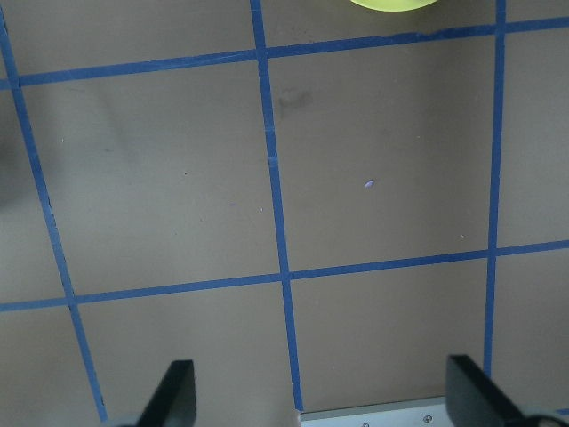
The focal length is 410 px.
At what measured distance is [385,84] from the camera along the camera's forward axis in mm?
414

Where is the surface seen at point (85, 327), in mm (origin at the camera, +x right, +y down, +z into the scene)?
(-235, 134, 478)

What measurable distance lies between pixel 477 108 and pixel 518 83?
4.7 centimetres

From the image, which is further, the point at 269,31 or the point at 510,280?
the point at 510,280

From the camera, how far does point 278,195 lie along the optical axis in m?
0.442

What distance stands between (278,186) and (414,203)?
0.493 ft

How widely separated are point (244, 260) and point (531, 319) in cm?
35.5

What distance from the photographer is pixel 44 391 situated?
1.642 ft

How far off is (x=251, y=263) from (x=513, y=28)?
362 mm

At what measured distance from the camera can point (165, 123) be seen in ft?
1.366

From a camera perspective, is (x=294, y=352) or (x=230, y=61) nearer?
(x=230, y=61)

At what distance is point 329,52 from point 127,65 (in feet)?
0.648

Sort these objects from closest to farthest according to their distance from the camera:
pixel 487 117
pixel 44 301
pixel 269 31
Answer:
pixel 269 31 < pixel 487 117 < pixel 44 301

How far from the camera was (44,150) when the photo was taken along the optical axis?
0.419 meters

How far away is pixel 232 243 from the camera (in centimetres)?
45.5

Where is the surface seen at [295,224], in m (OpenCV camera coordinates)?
(0.008, 0.013, 0.452)

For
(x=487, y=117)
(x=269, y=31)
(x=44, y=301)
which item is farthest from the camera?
(x=44, y=301)

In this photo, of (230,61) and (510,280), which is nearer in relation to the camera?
(230,61)

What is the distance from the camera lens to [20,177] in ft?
1.396

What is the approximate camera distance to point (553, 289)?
48.8cm

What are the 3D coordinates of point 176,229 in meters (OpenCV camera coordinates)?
(-0.122, 0.018, 0.448)

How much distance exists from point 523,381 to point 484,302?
0.435 feet

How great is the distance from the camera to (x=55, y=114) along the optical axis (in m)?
0.410
